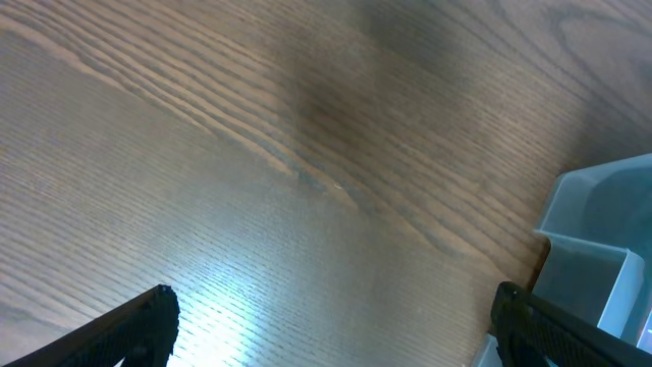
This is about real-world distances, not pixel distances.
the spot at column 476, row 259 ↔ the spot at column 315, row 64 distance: 22.7 centimetres.
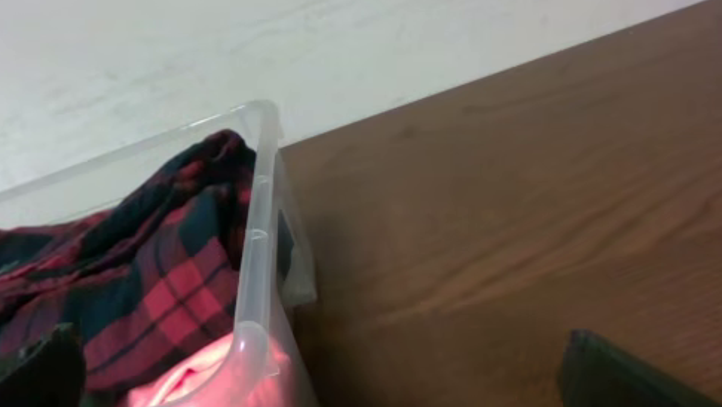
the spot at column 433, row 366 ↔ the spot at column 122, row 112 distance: 47.9 centimetres.
